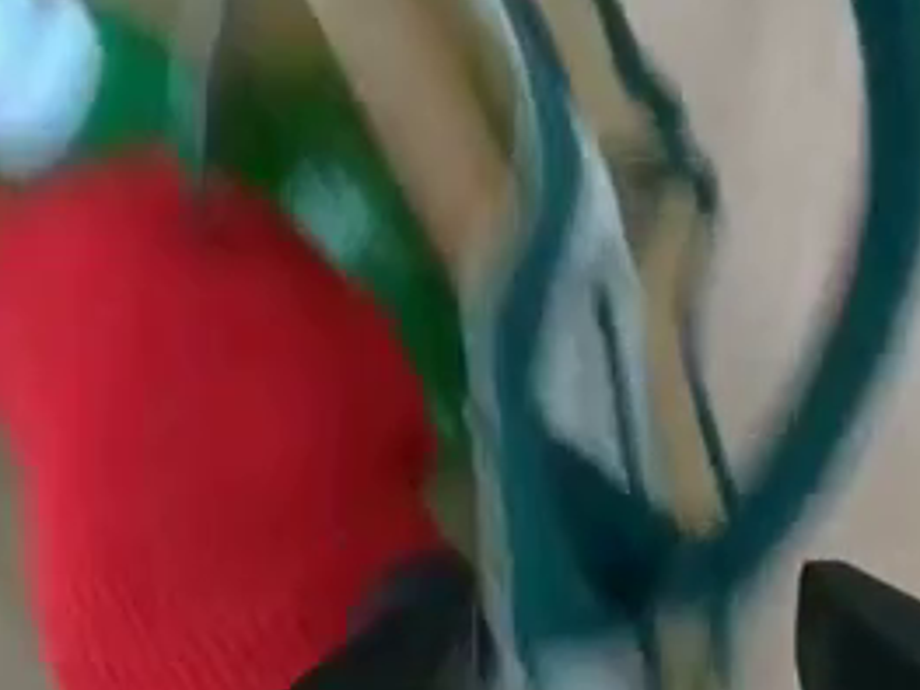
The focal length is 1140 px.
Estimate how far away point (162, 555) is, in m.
0.14
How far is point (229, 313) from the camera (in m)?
0.14
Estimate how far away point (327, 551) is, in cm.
13.7
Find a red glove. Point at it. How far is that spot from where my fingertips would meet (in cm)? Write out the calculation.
Where the fingertips would meet: pixel (628, 607), depth ≈ 11.0 cm
Red glove: pixel (145, 327), depth ≈ 14.1 cm
Forward = object depth − fingertip depth = 14.1 − 11.0 = 3.1 cm
Right of the fingertips ≈ -5.7 cm
Down from the fingertips ≈ -2.9 cm
Straight-line distance = √(forward² + right² + down²) = √(3.1² + (-5.7)² + (-2.9)²) = 7.1 cm
